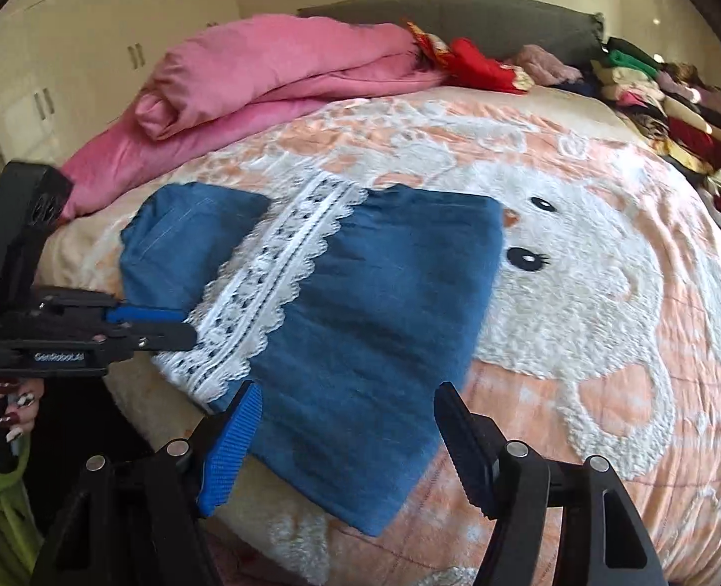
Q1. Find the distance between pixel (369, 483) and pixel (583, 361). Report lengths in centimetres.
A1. That's roughly 14.1 centimetres.

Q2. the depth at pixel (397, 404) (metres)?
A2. Depth: 0.148 metres.

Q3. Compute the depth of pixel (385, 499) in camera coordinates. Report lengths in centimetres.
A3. About 11.6 centimetres from the camera.

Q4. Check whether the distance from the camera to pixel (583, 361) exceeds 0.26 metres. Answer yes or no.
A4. no

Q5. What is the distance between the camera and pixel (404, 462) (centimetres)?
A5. 12.9 centimetres or so.

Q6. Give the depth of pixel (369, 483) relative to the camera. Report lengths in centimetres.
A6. Its depth is about 12.2 centimetres.

